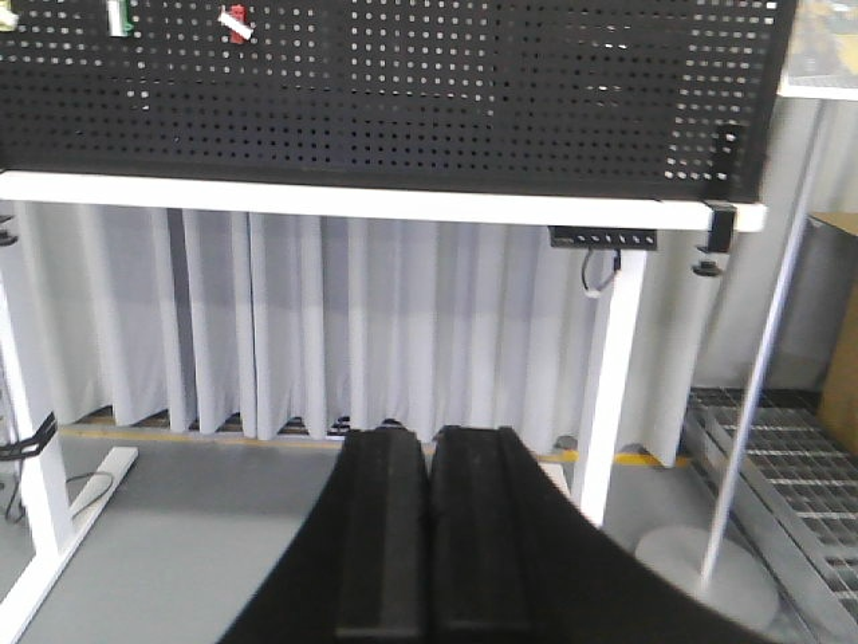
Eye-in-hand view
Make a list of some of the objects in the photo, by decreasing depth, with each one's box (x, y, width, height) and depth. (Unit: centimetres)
- cardboard box: [814, 213, 44, 242], 153.0 cm
- round gray pole base: [635, 526, 144, 106], 132.9 cm
- black power strip: [548, 227, 109, 24], 80.6 cm
- black clamp: [692, 123, 52, 155], 79.9 cm
- black pegboard: [0, 0, 795, 201], 77.8 cm
- red and white tool: [219, 4, 34, 40], 72.3 cm

